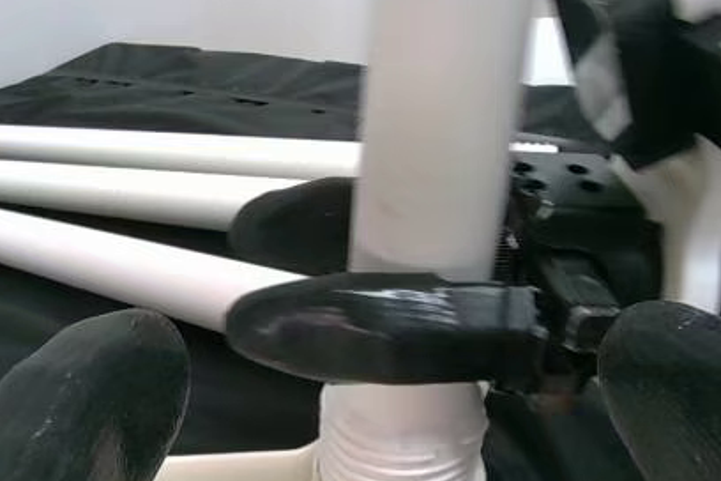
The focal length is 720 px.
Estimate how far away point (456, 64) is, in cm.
15.2
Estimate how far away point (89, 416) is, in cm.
7.0
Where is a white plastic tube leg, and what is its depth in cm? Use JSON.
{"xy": [189, 285], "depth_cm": 31.7}
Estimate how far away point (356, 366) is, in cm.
16.7
